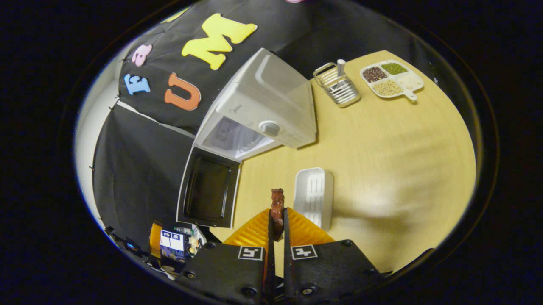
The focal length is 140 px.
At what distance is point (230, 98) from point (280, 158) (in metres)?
0.274

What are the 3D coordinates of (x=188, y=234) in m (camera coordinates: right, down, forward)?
(-0.740, 0.794, 0.816)

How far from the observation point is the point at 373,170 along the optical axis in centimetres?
20.7

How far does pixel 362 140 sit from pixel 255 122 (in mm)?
236

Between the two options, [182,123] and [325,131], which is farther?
[182,123]

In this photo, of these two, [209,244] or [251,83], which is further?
[251,83]

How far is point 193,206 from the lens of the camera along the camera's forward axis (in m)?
0.419

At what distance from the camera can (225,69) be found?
0.524m

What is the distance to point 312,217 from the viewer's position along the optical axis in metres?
0.257

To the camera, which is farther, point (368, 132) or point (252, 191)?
point (252, 191)

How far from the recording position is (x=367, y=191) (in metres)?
0.200

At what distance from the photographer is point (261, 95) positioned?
8.69 inches

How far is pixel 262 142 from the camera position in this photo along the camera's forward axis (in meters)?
0.465

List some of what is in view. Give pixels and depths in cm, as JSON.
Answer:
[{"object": "white tray", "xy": [313, 198], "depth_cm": 27.8}, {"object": "tabletop", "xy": [381, 148], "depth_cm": 20.8}, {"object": "food", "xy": [278, 203], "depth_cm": 13.5}]

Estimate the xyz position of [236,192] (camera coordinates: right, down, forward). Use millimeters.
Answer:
(-160, 188, 563)

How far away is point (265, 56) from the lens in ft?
0.940

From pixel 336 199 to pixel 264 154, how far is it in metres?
0.332

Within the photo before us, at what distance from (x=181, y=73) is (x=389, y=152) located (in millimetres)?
967
